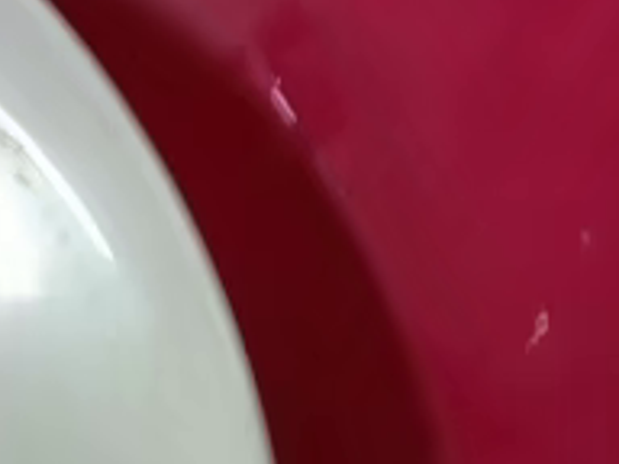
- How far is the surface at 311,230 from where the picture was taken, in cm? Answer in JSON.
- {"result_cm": 11.7}
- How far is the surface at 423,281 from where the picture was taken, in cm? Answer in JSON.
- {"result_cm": 11.4}
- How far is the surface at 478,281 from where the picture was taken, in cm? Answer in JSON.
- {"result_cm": 11.2}
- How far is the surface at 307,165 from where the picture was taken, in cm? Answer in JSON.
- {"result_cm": 11.7}
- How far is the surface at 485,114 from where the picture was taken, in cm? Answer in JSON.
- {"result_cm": 11.3}
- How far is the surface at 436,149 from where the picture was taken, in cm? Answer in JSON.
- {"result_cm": 11.4}
